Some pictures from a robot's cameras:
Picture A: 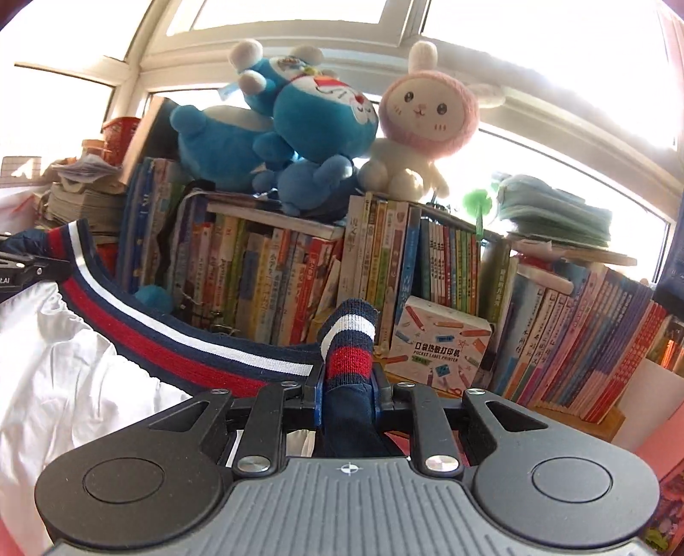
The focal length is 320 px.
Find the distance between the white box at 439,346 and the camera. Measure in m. About 0.372 m from the camera.
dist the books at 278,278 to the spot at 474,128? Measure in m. Somewhere around 0.359 m.
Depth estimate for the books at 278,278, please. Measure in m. 0.435 m.
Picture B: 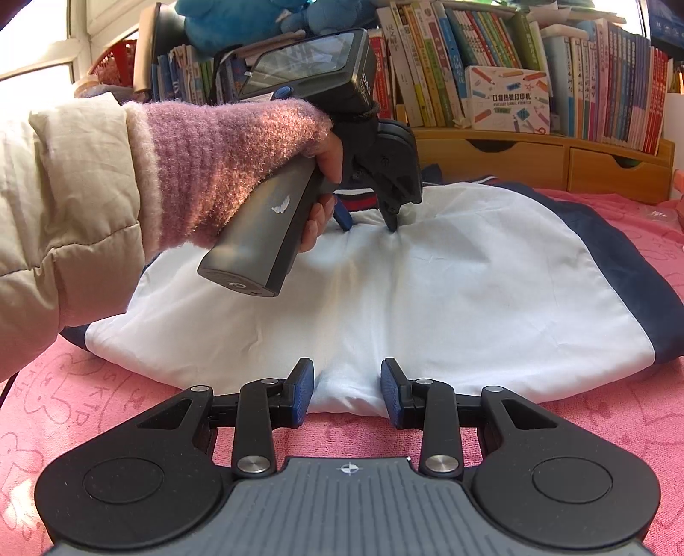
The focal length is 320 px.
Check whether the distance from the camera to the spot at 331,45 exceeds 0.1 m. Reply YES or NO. YES
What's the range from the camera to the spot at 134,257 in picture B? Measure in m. Around 0.092 m.
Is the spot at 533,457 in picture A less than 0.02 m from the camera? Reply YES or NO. NO
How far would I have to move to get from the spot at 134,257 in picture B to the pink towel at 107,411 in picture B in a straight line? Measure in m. Around 0.141 m, point to point.
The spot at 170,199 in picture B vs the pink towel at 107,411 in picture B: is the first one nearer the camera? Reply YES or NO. YES
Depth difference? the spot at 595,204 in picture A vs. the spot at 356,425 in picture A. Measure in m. That's about 0.291 m.
